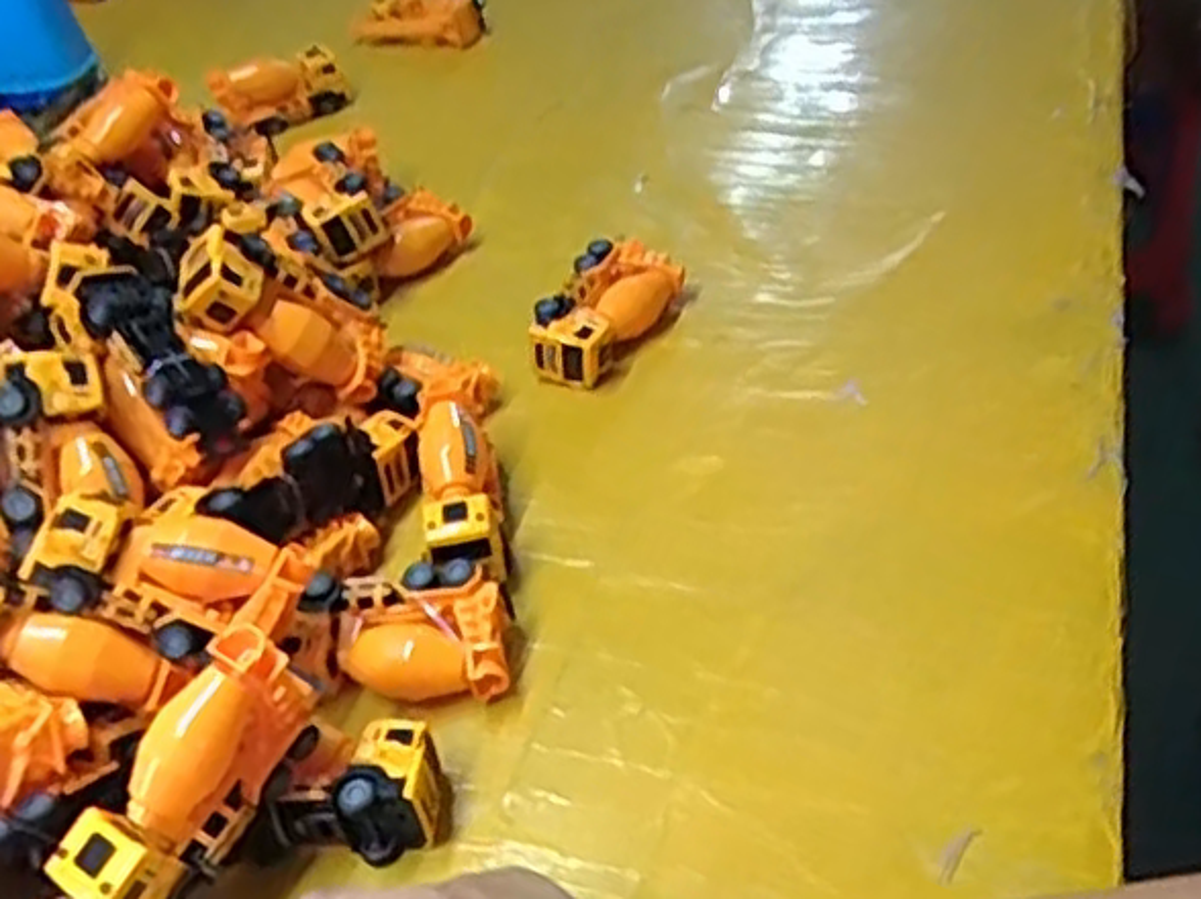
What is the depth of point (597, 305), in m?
0.659
